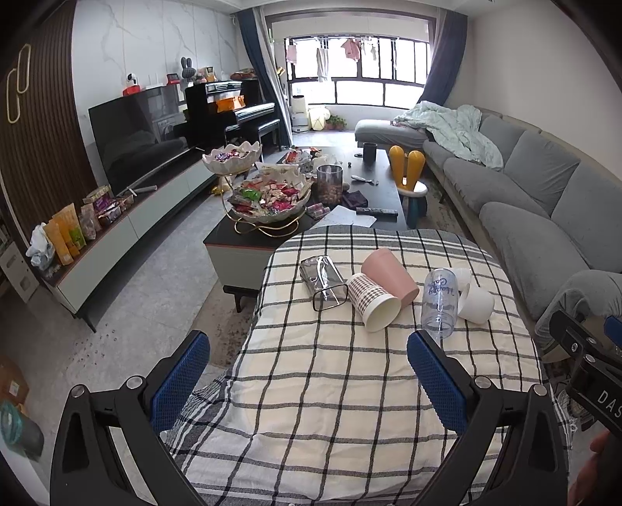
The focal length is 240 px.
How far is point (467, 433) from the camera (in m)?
0.042
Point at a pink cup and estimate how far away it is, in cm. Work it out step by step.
Pixel: (381, 266)
Opposite edges: (369, 255), (416, 297)
Apparent size = √((416 − 369)² + (297 − 255)²) = 63 px
Physical size ≈ 11.5 cm
Depth = focal length × physical size / apparent size = 240 × 11.5 / 63 = 43.8 cm
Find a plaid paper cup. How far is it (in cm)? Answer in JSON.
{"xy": [376, 306], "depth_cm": 34.9}
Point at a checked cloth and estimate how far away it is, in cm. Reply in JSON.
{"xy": [320, 412], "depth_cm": 29.2}
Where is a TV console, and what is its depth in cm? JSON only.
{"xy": [186, 178], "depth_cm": 164.6}
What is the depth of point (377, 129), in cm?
215.0
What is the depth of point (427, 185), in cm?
195.3
